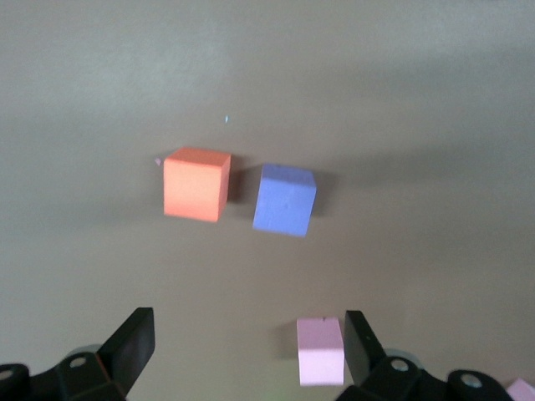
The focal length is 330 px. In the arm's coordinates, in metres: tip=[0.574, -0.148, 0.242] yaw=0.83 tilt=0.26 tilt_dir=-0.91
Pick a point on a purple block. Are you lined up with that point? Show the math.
Purple block: pixel (287, 192)
Spot straight below the gripper: (267, 200)
Gap right in the image ≈ 0.020 m
Gap up in the image ≈ 0.008 m
Image right, in the arm's axes = (cos(yaw), sin(yaw)) = (cos(0.83), sin(0.83)) = (0.675, 0.738)
Image up, in the arm's axes = (-sin(yaw), cos(yaw)) = (-0.738, 0.675)
Move = gap right · image right + gap up · image up = 0.020 · (0.675, 0.738) + 0.008 · (-0.738, 0.675) = (0.008, 0.020) m
Target = tip + move = (0.574, -0.148) + (0.008, 0.020) = (0.582, -0.128) m
Length of the move = √(0.008² + 0.020²) = 0.022 m
Lined up (within 0.02 m)? 0.022 ≥ 0.02, so no
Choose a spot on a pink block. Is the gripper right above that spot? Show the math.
Pink block: pixel (320, 344)
Spot straight below the gripper: (267, 200)
Gap right in the image ≈ 0.065 m
Gap up in the image ≈ -0.215 m
Image right, in the arm's axes = (cos(yaw), sin(yaw)) = (cos(0.83), sin(0.83)) = (0.675, 0.738)
Image up, in the arm's axes = (-sin(yaw), cos(yaw)) = (-0.738, 0.675)
Move = gap right · image right + gap up · image up = 0.065 · (0.675, 0.738) + (-0.215) · (-0.738, 0.675) = (0.203, -0.097) m
Target = tip + move = (0.574, -0.148) + (0.203, -0.097) = (0.777, -0.245) m
Length of the move = √(0.203² + (-0.097)²) = 0.225 m
Lined up (within 0.02 m)? 0.225 ≥ 0.02, so no
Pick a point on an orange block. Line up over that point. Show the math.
Orange block: pixel (196, 173)
Spot straight below the gripper: (267, 200)
Gap right in the image ≈ -0.074 m
Gap up in the image ≈ 0.030 m
Image right, in the arm's axes = (cos(yaw), sin(yaw)) = (cos(0.83), sin(0.83)) = (0.675, 0.738)
Image up, in the arm's axes = (-sin(yaw), cos(yaw)) = (-0.738, 0.675)
Move = gap right · image right + gap up · image up = -0.074 · (0.675, 0.738) + 0.030 · (-0.738, 0.675) = (-0.072, -0.034) m
Target = tip + move = (0.574, -0.148) + (-0.072, -0.034) = (0.502, -0.182) m
Length of the move = √((-0.072)² + (-0.034)²) = 0.080 m
Lined up already (within 0.02 m)? 0.080 ≥ 0.02, so no
